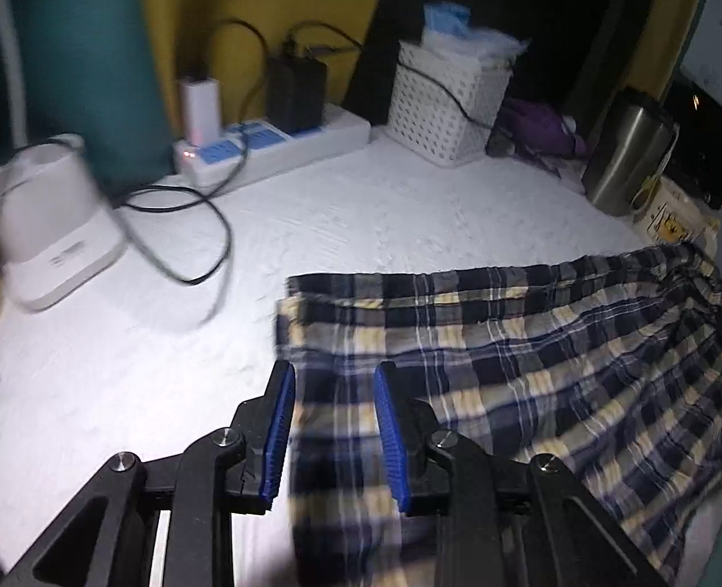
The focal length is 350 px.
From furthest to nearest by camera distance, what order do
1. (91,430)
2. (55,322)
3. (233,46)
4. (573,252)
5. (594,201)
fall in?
(594,201)
(573,252)
(233,46)
(55,322)
(91,430)

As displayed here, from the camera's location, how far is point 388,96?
344 mm

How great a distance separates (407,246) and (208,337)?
0.150 metres

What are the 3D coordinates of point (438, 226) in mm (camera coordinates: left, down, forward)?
(-63, -54, 273)

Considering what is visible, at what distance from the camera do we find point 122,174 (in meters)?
0.220

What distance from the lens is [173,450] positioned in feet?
0.433

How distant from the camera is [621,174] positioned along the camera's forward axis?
324 mm

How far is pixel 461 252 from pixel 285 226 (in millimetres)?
132

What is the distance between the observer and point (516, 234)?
0.291 m

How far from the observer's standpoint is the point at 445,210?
291mm

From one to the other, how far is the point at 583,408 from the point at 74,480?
0.277 meters

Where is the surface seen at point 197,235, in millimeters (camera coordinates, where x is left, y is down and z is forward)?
(111, -39, 215)

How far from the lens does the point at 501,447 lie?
0.500ft

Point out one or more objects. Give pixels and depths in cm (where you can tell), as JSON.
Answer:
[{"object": "black cable", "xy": [229, 241]}, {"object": "white charger-looking box", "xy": [55, 227], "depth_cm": 16.8}, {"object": "plaid pants", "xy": [536, 380], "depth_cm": 18.0}, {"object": "white bed cover", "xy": [112, 363], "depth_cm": 14.7}, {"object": "white lattice basket", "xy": [445, 97], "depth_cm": 29.5}, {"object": "power strip", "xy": [276, 142], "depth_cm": 26.6}]

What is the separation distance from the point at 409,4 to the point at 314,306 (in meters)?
0.309

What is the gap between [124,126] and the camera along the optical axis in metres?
0.189

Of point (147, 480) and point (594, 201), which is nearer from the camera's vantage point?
point (147, 480)

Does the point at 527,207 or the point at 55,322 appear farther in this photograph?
the point at 527,207
